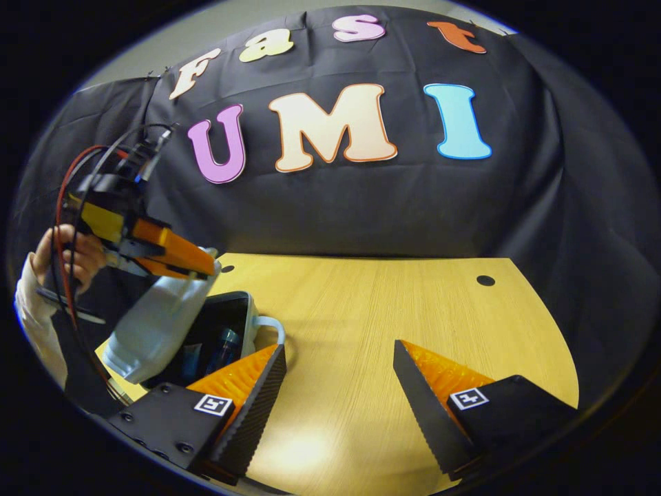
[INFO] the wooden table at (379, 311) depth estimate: 0.477 m
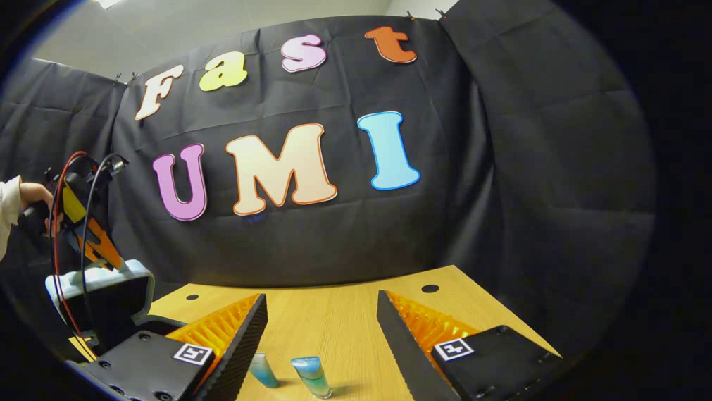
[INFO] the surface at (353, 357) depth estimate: 0.377 m
